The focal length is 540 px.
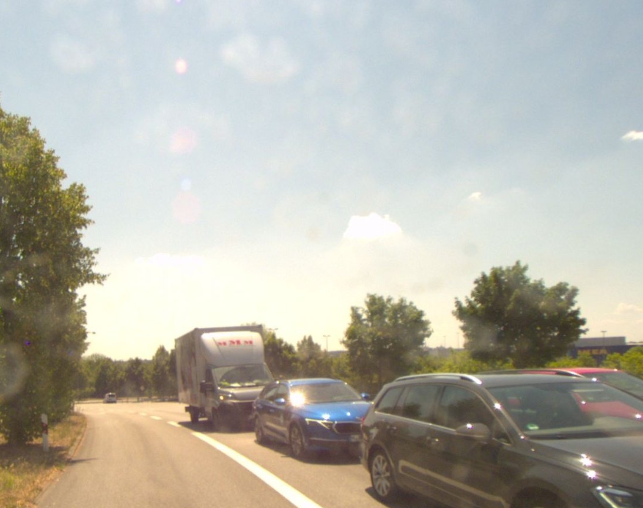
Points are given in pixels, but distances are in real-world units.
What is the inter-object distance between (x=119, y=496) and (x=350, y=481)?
3.48 m

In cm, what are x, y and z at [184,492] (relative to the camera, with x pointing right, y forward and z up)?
(-194, 707, -339)

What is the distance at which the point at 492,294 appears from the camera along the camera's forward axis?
3800 cm

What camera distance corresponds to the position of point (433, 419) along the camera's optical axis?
17.6 ft

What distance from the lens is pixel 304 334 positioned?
69903 mm

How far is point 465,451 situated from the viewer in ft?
14.3

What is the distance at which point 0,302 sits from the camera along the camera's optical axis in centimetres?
1069

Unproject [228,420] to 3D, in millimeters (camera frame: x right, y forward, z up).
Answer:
(-2634, 14735, -4662)

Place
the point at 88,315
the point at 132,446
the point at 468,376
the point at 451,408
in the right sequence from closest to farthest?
the point at 451,408
the point at 132,446
the point at 88,315
the point at 468,376

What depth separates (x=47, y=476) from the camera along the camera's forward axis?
320 inches

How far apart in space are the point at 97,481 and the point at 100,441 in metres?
6.93

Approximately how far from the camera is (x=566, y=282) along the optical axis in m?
37.9

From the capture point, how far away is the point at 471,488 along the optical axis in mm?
4446

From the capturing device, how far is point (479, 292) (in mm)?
37995

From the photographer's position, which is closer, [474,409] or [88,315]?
[474,409]

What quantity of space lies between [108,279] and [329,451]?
23.3 feet

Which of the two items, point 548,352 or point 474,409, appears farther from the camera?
point 548,352

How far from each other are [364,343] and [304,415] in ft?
118

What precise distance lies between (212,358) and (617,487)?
45.2 feet

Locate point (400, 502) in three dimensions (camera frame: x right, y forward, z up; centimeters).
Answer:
(83, 556, -259)

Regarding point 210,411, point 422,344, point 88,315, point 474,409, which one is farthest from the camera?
point 422,344

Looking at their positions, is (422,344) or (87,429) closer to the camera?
(87,429)

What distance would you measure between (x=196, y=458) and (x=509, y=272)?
30.6 m
